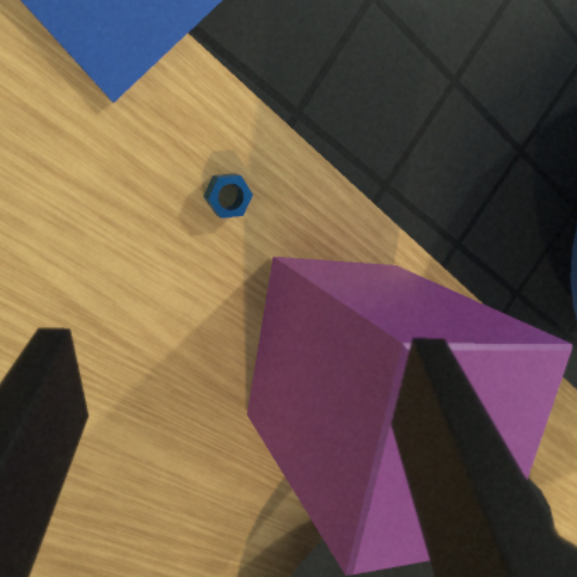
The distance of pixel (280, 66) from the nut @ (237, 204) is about four centimetres.
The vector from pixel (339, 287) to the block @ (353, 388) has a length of three centimetres.
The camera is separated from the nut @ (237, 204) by sixteen centimetres.
